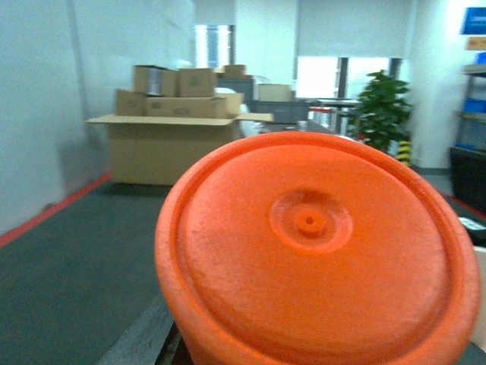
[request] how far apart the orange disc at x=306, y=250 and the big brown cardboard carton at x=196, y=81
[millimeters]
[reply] 1131 millimeters
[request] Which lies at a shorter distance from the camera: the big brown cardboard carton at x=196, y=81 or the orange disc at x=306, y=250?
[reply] the orange disc
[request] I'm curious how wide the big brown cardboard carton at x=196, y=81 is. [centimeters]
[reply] 13.4 centimeters
